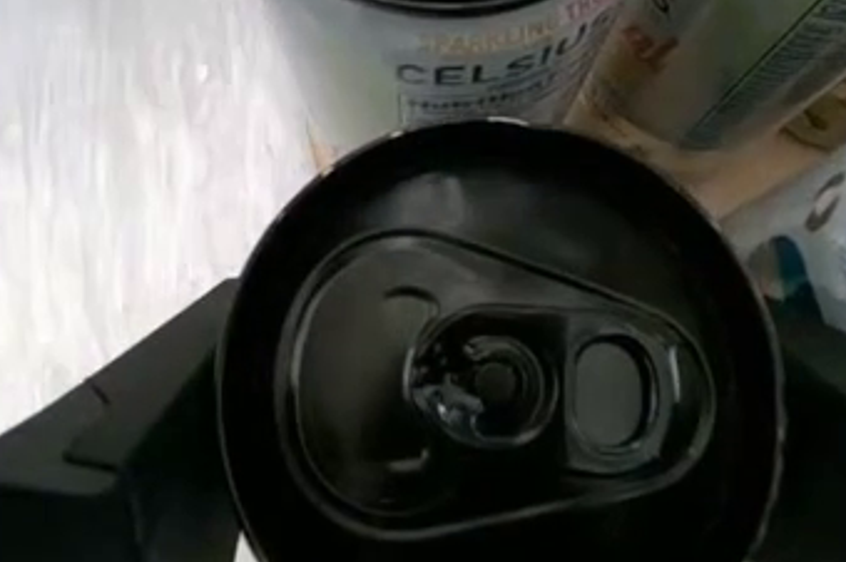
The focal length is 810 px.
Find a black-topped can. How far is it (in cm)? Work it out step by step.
Pixel: (503, 376)
Edge pixels: (220, 378), (777, 383)
Apparent span = √((777 − 220)² + (383 − 378)²) = 557 px
Actual span ≈ 5.5 cm
Distance = focal length × actual span / apparent span = 810 × 5.5 / 557 = 8.0 cm
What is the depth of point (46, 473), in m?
0.060
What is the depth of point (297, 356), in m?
0.080
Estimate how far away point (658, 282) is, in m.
0.080
